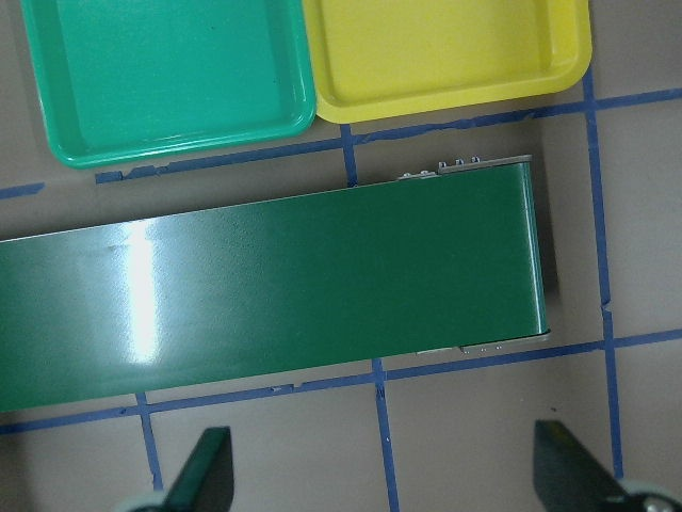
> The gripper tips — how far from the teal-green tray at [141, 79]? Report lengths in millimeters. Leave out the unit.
435
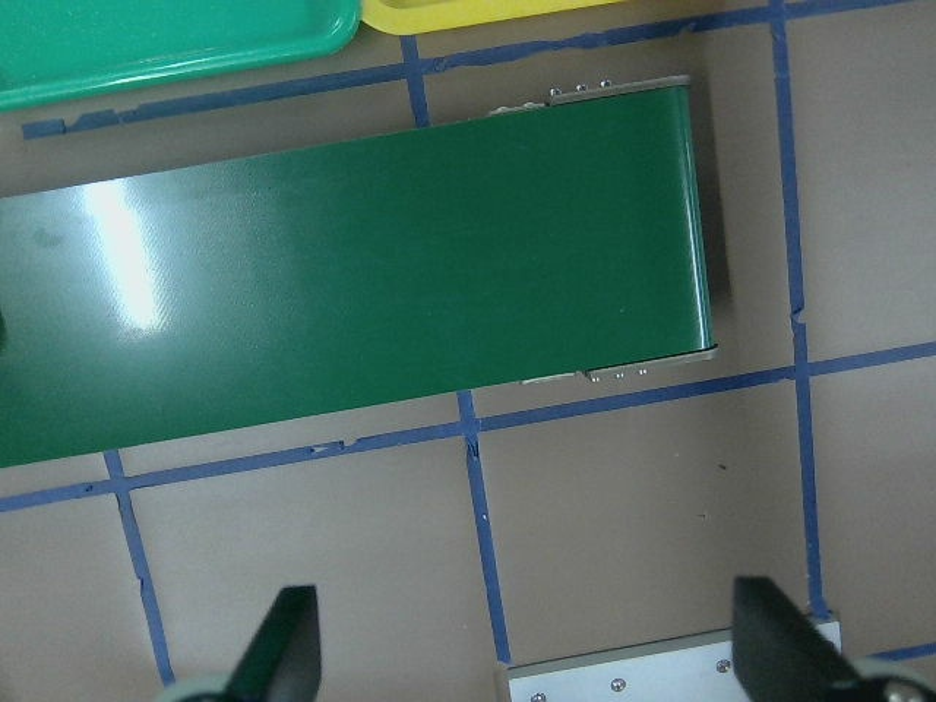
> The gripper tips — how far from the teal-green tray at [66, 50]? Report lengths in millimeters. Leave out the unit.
438
